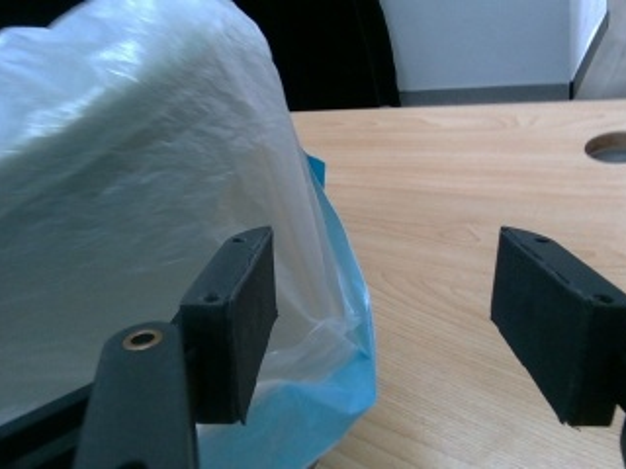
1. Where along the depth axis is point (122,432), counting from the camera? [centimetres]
I'd estimate 5.5 cm.
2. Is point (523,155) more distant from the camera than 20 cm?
Yes.
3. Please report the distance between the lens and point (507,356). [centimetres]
It's 22.4 cm away.
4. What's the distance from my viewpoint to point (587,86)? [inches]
62.3 in or so.
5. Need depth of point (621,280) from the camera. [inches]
Maybe 9.2 in.
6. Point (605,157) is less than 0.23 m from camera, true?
No.
